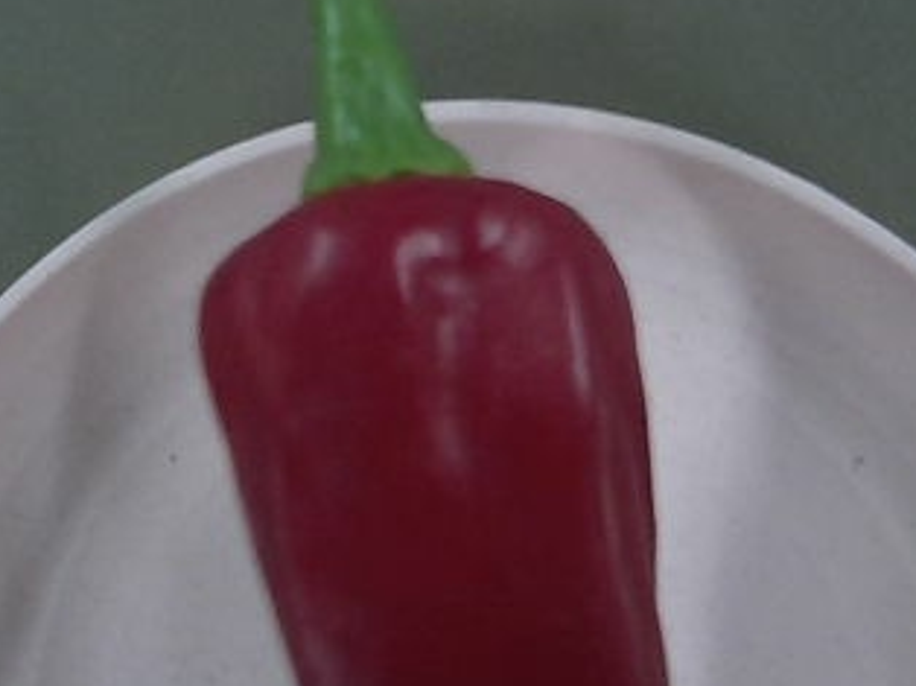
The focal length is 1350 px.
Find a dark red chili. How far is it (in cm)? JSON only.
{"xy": [418, 345], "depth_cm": 13.1}
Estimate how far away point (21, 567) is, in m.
0.217
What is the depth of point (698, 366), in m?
0.210
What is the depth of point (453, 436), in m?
0.131
